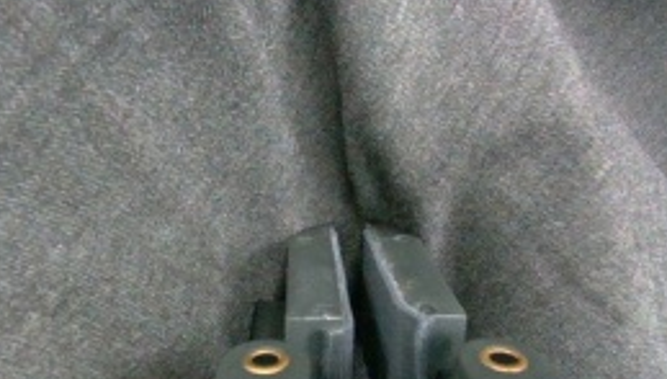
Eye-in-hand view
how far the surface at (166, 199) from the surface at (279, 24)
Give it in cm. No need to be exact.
It's about 4 centimeters.
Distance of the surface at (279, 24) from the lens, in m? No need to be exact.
0.12 meters, roughly.
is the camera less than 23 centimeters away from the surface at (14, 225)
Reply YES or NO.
YES.
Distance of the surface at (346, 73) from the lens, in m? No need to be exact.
That's 0.12 meters.
